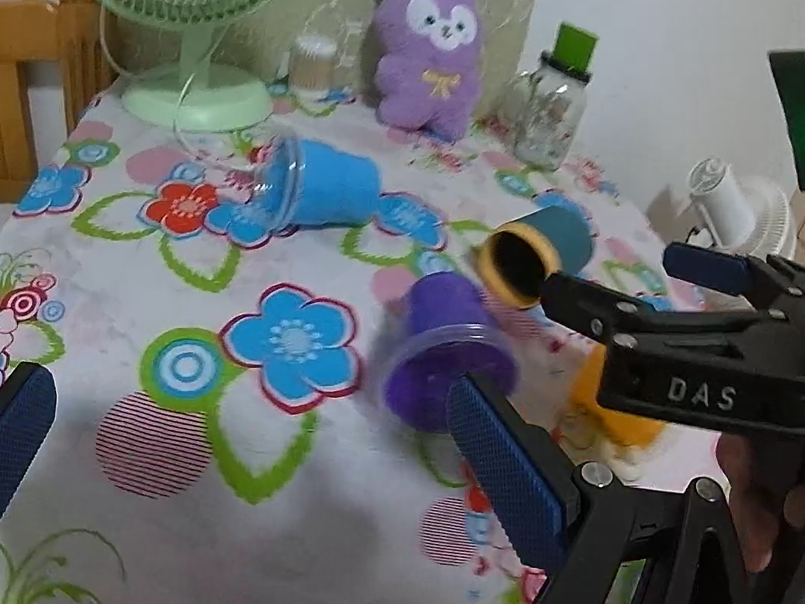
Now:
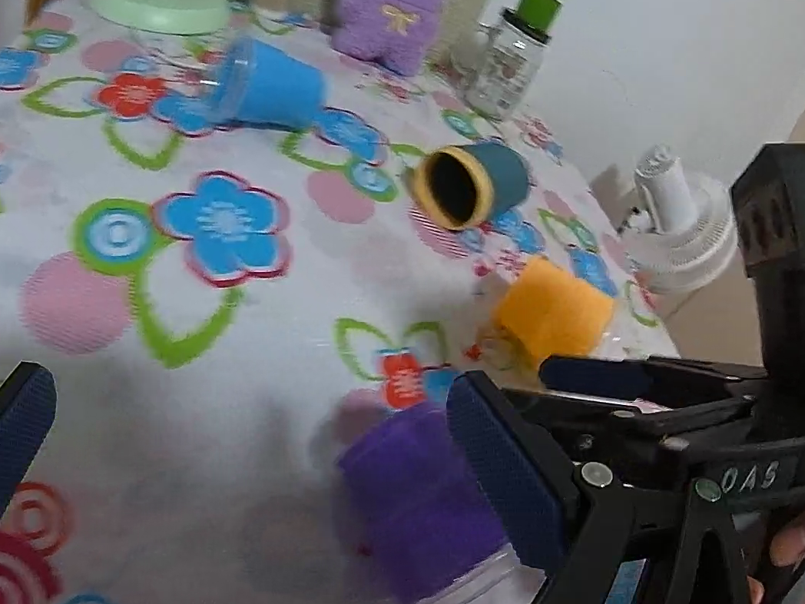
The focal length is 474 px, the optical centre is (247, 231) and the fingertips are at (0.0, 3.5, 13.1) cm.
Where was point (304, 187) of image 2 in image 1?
[370, 289]
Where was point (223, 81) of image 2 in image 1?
[276, 186]
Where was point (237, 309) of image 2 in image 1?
[315, 434]
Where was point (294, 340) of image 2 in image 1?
[374, 457]
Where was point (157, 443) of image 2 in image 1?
[243, 578]
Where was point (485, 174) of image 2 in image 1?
[549, 245]
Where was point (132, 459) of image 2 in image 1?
[219, 597]
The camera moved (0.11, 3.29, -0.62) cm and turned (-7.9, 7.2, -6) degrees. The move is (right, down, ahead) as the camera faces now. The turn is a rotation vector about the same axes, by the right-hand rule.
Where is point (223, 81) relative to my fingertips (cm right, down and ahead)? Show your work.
Match in image 1: (276, 186)
Lens distortion: too large to triangulate
Depth by eye ≈ 35.2 cm
Right of the camera ≈ -1.8 cm
Down from the camera ≈ -11.5 cm
From the fingertips = (right, down, depth) − fingertips = (-1.8, -11.5, 35.2) − (0.0, 3.5, 13.1) = (-1.8, -15.0, 22.1) cm
Would closing now pinch that exact spot? no
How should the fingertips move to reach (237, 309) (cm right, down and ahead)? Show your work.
Match in image 1: (315, 434)
Lens distortion: too large to triangulate
Depth by eye ≈ 24.8 cm
Right of the camera = (x − centre x) × depth / focal length = (237 − 247) × 24.8 / 474 = -0.5 cm
Down from the camera = (y − centre y) × depth / focal length = (309 − 231) × 24.8 / 474 = 4.1 cm
From the fingertips = (right, down, depth) − fingertips = (-0.5, 4.1, 24.8) − (0.0, 3.5, 13.1) = (-0.5, 0.6, 11.7) cm
Would closing now pinch that exact spot? no
